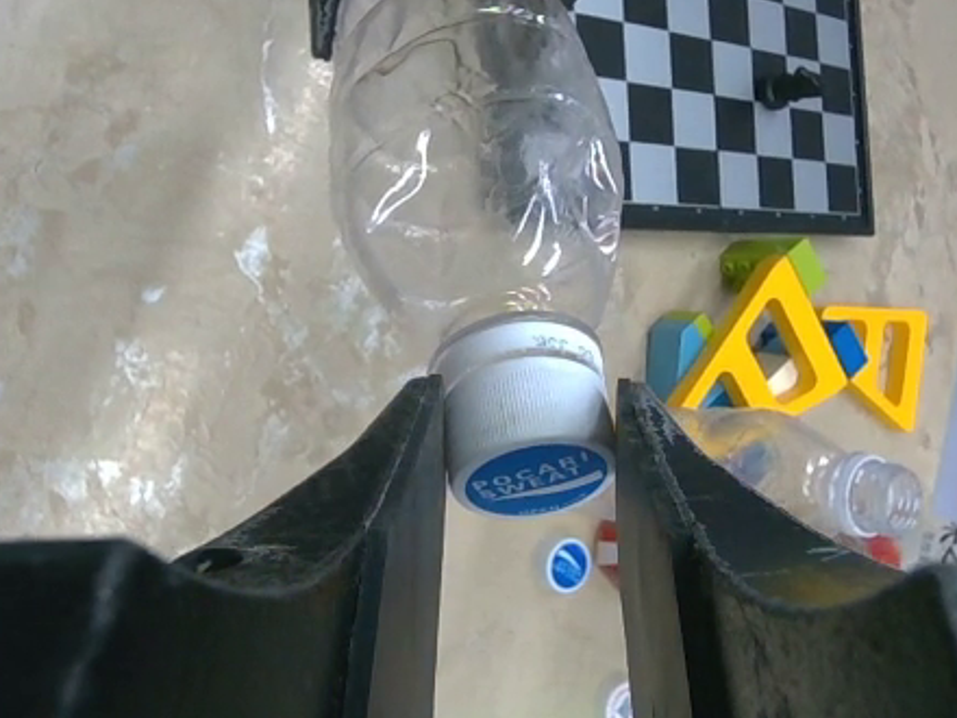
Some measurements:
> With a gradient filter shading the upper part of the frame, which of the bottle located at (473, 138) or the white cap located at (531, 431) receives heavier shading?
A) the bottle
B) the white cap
A
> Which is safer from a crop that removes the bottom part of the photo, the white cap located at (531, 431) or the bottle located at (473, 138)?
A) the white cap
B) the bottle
B
